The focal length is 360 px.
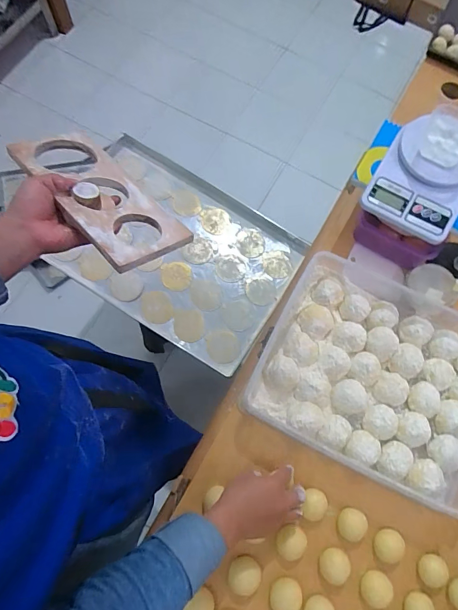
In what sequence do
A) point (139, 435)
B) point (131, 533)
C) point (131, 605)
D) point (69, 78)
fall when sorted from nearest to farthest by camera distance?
1. point (131, 605)
2. point (131, 533)
3. point (139, 435)
4. point (69, 78)

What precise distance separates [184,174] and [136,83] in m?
1.06

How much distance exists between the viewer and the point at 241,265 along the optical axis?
947mm

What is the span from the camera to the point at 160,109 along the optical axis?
1.81 metres

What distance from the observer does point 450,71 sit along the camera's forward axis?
0.82 m

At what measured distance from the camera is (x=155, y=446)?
21.68 inches

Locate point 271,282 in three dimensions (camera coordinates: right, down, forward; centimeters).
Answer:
(11.2, -5.6, 93.6)

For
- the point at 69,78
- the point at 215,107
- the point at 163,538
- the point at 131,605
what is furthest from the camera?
the point at 215,107

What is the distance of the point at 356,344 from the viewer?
56.5 cm

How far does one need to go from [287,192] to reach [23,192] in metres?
1.47

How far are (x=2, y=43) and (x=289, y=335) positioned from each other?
5.713 feet

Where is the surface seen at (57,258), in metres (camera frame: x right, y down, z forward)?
(-0.411, -0.108, 0.909)

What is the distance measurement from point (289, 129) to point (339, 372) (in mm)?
1822

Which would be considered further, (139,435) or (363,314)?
(363,314)

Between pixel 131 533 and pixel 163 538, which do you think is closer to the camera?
pixel 163 538

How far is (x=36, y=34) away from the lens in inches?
65.76

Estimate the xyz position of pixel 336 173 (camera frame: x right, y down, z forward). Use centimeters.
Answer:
(63.5, -76.1, 214.8)

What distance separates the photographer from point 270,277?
0.94 m

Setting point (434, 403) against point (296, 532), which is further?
point (434, 403)

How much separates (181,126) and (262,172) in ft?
1.49

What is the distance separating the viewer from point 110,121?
182.4 centimetres

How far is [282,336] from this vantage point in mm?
587

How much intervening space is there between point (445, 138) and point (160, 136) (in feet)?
5.17
